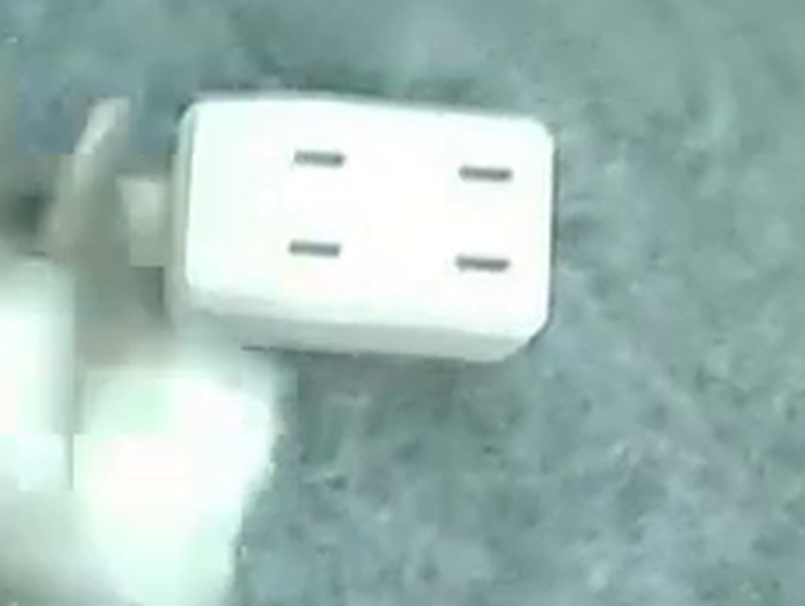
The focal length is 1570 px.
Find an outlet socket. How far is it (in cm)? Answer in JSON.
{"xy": [365, 229], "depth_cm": 19.8}
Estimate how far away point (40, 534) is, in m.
0.10
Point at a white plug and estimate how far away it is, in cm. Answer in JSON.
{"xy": [64, 450], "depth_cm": 10.2}
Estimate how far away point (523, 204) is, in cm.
20.2
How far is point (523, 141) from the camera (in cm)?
20.5
